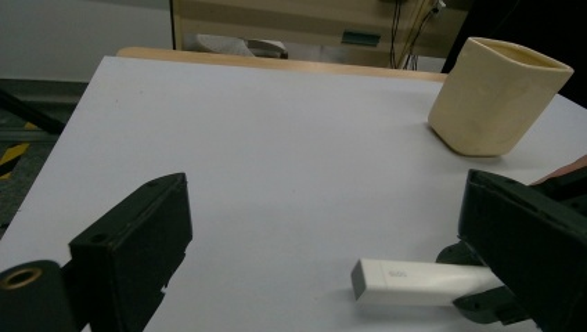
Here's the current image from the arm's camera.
> Considering only the cup and the tube, is the cup in the foreground or the background?
the background
> A laser rangefinder at the camera fires one pulse that strikes both the cup and the tube. Does the reflection off the cup come back later?
yes
> Say the tube is blown leftward. Does it drift toward the middle or the edge of the image?
the middle
